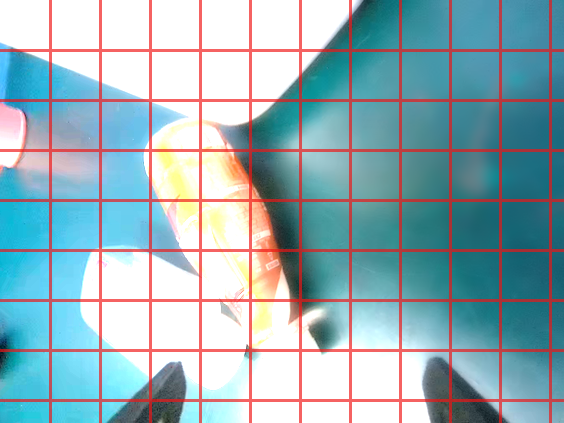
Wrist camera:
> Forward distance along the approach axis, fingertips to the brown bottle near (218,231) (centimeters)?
7.6 cm
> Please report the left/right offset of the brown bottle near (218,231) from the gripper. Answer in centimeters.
4.2 cm left
